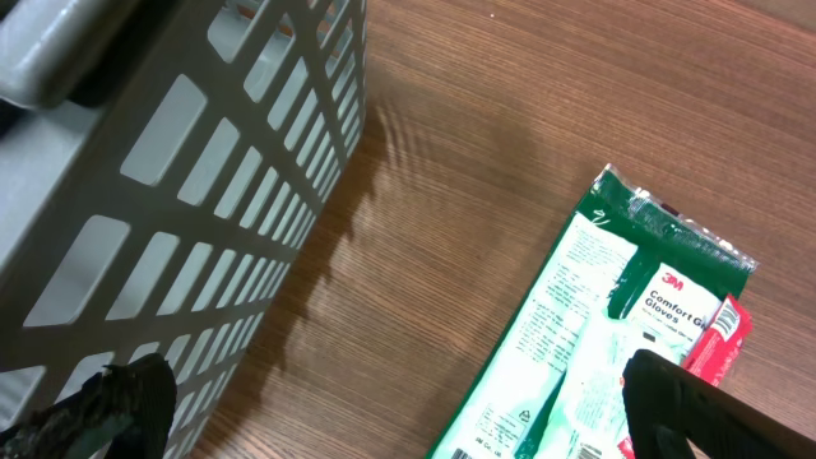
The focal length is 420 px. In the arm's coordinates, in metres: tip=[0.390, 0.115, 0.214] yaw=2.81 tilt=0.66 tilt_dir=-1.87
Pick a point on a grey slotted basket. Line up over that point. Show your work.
Grey slotted basket: at (191, 166)
Going straight down, the gripper lands at: (415, 333)
Offset right in the image: about -0.064 m
Offset up in the image: about 0.057 m
Image right, in the arm's axes = (cos(yaw), sin(yaw)) = (cos(2.81), sin(2.81)) = (-0.946, 0.326)
Image up, in the arm's axes = (-sin(yaw), cos(yaw)) = (-0.326, -0.946)
Move = offset right * image right + offset up * image up = -0.064 * (-0.946, 0.326) + 0.057 * (-0.326, -0.946) = (0.042, -0.075) m
Goal = tip + move = (0.390, 0.115) + (0.042, -0.075) = (0.432, 0.040) m
Distance to move = sqrt(0.042^2 + (-0.075)^2) = 0.086 m
Lined up before the move (within 0.02 m)? 0.086 >= 0.02, so no
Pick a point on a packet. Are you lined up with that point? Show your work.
Packet: at (599, 333)
Going straight down, the gripper lands at: (415, 333)
Offset right in the image: about 0.126 m
Offset up in the image: about 0.004 m
Image right, in the arm's axes = (cos(yaw), sin(yaw)) = (cos(2.81), sin(2.81)) = (-0.946, 0.326)
Image up, in the arm's axes = (-sin(yaw), cos(yaw)) = (-0.326, -0.946)
Move = offset right * image right + offset up * image up = 0.126 * (-0.946, 0.326) + 0.004 * (-0.326, -0.946) = (-0.120, 0.037) m
Goal = tip + move = (0.390, 0.115) + (-0.120, 0.037) = (0.270, 0.152) m
Distance to move = sqrt((-0.120)^2 + 0.037^2) = 0.126 m
Lined up (within 0.02 m)? 0.126 >= 0.02, so no
